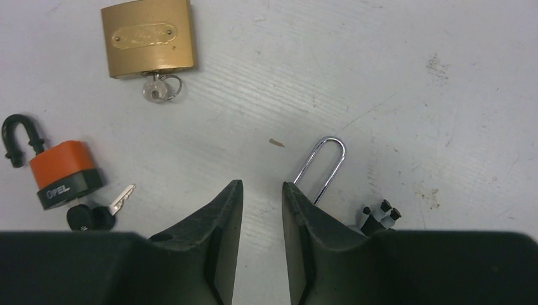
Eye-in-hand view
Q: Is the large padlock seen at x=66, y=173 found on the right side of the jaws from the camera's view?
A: No.
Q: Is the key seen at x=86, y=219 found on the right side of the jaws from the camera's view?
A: No.
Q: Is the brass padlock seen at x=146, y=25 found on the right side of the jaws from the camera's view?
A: No.
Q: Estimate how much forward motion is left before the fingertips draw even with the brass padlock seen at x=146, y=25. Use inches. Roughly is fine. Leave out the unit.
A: 4
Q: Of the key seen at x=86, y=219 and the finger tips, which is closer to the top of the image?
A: The finger tips.
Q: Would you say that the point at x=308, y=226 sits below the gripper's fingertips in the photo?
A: Yes.
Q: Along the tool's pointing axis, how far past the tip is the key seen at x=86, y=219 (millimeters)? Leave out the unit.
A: 16
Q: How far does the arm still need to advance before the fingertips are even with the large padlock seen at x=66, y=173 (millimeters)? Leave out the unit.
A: 39
